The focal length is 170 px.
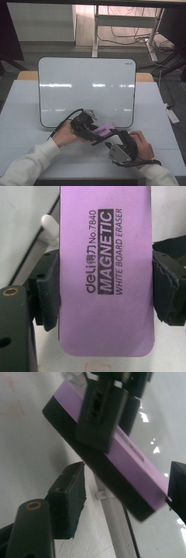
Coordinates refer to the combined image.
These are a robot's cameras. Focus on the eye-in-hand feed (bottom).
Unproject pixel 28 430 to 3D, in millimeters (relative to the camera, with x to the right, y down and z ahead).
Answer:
(-62, -34, 173)

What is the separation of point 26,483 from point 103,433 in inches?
3.61

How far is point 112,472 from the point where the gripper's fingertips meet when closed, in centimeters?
0.9

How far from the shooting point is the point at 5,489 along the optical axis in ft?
0.466

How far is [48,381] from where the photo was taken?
0.211 m

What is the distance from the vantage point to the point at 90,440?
102 millimetres

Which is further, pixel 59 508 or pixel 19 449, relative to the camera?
pixel 19 449

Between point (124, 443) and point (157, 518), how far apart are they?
0.370 feet

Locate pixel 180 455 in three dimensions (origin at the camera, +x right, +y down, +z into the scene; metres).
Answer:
(0.112, -0.012, 0.202)

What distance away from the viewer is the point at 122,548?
207mm

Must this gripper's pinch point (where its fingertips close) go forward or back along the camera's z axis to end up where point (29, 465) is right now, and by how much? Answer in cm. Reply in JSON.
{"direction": "forward", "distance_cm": 5.1}

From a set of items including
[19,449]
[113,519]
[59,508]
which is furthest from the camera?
[113,519]

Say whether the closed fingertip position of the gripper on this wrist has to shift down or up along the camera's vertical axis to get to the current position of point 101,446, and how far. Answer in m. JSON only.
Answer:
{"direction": "up", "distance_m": 0.018}

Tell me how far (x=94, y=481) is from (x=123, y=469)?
0.102 meters

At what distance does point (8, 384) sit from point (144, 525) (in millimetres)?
201

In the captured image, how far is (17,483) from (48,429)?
6.8cm

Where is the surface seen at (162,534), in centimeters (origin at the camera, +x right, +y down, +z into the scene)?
(7.7, 7.7, 17.8)

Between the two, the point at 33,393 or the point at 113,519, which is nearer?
the point at 33,393

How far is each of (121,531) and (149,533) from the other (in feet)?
0.142

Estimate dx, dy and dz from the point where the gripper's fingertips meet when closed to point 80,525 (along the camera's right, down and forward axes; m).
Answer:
(-0.034, 0.056, 0.067)

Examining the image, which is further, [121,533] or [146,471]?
[121,533]

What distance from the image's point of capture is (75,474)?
89mm

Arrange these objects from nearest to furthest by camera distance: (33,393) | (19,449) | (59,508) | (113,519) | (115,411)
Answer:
1. (59,508)
2. (115,411)
3. (19,449)
4. (33,393)
5. (113,519)

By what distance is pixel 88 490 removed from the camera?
200 millimetres

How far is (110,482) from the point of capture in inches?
4.52

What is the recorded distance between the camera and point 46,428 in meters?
0.188

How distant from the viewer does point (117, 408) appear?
0.304ft
